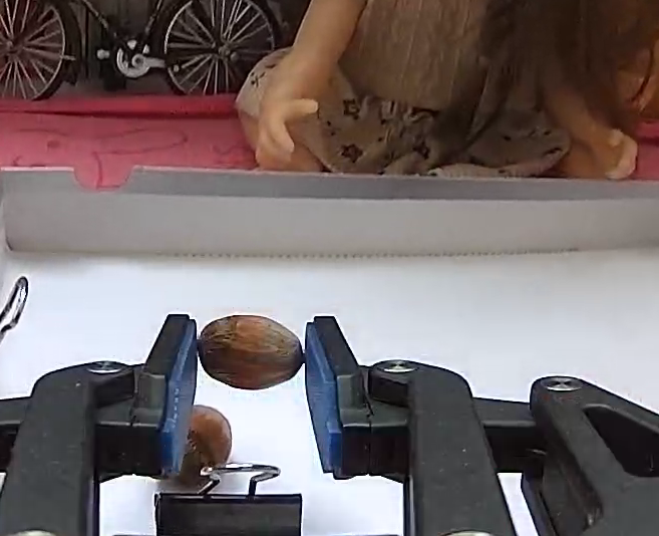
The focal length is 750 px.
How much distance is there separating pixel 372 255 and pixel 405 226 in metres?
0.017

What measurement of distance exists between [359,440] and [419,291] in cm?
17.8

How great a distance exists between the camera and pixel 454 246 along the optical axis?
0.988 ft

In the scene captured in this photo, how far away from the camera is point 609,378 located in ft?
0.839

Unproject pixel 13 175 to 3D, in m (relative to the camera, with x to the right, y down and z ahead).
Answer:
(-0.109, -0.030, 0.240)

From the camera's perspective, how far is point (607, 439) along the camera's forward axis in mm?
96

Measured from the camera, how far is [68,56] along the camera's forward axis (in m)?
0.353

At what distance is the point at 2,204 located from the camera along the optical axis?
24.0 centimetres

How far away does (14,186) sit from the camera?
24.2 cm

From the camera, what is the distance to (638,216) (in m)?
0.322

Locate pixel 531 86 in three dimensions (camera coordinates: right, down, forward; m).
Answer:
(0.093, -0.080, 0.326)

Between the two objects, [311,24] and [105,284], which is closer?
[105,284]

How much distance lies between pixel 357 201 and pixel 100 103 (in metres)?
0.159

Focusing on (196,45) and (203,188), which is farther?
(196,45)

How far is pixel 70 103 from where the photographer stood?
13.95 inches

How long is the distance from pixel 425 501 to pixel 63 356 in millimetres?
169

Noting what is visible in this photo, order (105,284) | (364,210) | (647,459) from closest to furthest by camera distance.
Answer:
(647,459) → (105,284) → (364,210)

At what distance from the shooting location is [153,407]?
4.15 inches

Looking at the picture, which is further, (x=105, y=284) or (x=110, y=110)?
(x=110, y=110)

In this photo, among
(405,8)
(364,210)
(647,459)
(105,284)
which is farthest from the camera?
(405,8)

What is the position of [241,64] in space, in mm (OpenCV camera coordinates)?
(-47, -108, 387)

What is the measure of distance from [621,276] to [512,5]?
0.418 feet

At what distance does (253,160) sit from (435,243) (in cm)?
10.2
